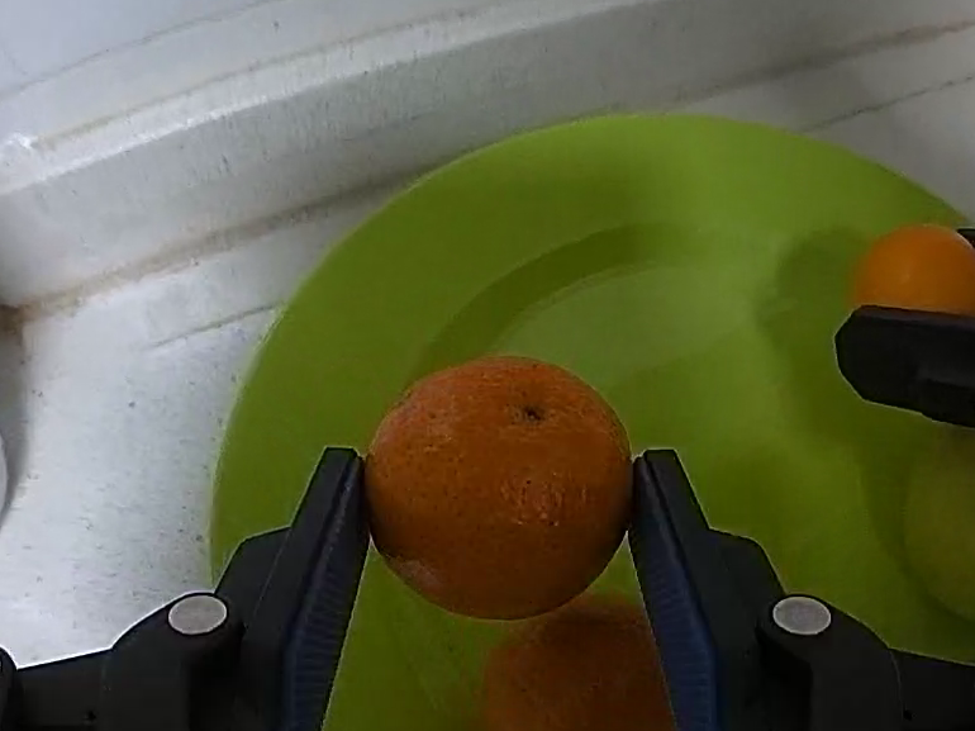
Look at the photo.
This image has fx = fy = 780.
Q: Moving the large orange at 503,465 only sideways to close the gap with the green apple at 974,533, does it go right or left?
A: right
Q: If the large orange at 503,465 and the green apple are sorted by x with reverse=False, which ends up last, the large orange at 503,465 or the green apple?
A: the green apple
